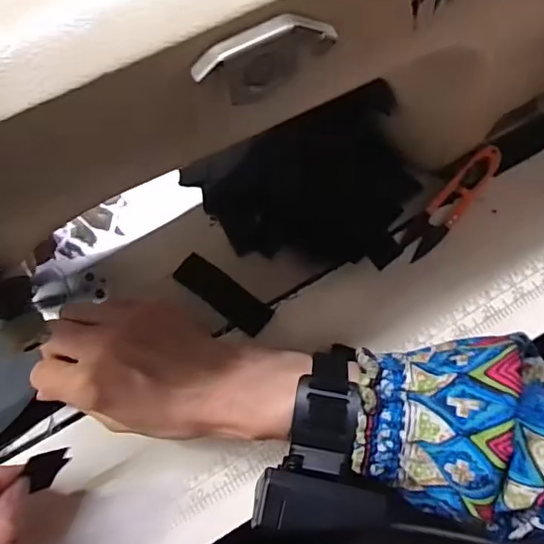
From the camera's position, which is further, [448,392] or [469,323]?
[469,323]

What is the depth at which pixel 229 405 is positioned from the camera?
0.316 metres

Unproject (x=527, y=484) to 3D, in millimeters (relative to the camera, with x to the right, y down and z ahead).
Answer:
(122, 102, 273)

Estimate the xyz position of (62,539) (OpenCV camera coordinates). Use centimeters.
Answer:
(-12.9, 16.4, 35.1)

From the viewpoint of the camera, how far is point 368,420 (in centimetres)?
29.9

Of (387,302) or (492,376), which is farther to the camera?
(387,302)

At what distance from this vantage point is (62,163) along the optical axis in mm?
196

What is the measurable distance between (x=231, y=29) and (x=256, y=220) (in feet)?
0.729

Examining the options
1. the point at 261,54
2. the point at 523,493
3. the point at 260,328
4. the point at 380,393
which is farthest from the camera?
the point at 260,328

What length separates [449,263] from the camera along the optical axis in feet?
1.309

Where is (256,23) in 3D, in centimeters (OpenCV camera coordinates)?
(-0.5, -7.9, 18.2)

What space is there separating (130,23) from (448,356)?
0.232 m

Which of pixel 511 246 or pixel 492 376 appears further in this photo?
pixel 511 246

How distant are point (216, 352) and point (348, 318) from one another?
103mm

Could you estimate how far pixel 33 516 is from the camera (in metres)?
0.342

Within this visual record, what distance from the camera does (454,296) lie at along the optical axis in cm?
39.4

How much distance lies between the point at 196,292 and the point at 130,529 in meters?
0.154

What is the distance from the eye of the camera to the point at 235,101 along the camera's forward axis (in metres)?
0.196

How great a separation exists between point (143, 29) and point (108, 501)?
29.1cm

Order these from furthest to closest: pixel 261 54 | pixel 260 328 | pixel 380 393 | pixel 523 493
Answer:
1. pixel 260 328
2. pixel 380 393
3. pixel 523 493
4. pixel 261 54

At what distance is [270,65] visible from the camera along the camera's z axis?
0.189m

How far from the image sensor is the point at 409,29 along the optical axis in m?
0.220

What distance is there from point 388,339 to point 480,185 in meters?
0.130
